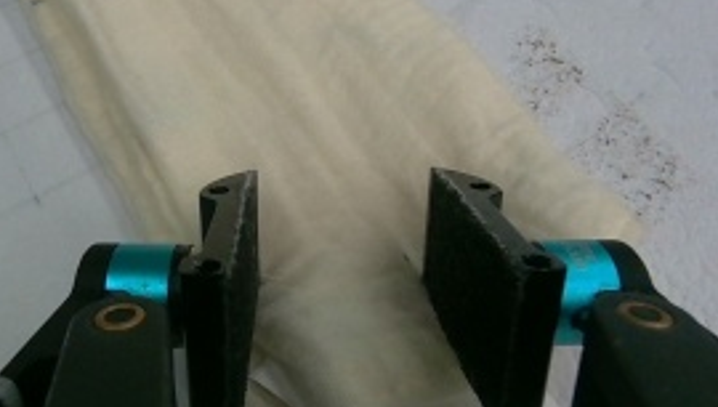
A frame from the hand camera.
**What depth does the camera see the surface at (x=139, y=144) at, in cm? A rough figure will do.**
12 cm

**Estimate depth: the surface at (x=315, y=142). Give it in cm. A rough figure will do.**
12 cm

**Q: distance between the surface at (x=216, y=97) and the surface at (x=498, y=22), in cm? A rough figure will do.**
7 cm

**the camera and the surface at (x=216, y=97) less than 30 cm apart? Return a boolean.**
true

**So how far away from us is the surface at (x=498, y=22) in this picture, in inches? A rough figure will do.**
6 in

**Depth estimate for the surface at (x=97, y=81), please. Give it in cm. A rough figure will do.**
13 cm

